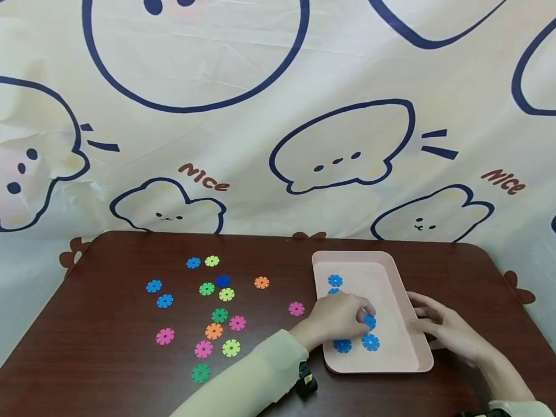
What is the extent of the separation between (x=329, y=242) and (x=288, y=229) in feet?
0.381

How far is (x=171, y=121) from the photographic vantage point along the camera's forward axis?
441 millimetres

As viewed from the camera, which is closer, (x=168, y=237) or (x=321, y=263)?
(x=321, y=263)

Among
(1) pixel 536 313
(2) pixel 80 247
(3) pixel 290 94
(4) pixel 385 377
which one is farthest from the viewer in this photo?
(2) pixel 80 247

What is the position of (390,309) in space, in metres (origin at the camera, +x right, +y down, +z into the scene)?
(0.234, 0.234, 0.575)

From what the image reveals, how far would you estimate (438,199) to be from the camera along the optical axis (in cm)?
60.4

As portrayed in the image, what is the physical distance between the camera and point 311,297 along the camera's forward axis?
594mm

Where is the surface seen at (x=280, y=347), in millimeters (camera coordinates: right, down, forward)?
(3, 224, 398)

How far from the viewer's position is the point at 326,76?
38.8cm

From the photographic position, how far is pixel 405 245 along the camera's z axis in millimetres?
720

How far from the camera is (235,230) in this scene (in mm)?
714

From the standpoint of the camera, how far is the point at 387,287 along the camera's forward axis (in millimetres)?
609

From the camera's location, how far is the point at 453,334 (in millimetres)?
451

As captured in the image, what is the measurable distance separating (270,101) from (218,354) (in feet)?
1.605

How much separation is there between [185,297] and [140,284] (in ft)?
0.352

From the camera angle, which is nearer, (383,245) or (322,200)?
(322,200)

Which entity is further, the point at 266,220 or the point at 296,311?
the point at 266,220

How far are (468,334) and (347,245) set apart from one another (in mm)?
320

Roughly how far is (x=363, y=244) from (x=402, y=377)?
329 millimetres

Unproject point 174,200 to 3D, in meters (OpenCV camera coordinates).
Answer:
(-0.219, -0.019, 0.586)

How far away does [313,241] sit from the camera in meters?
0.722

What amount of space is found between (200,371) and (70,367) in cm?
21.6

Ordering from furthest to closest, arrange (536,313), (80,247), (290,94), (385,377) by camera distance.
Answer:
(80,247) > (536,313) > (385,377) > (290,94)
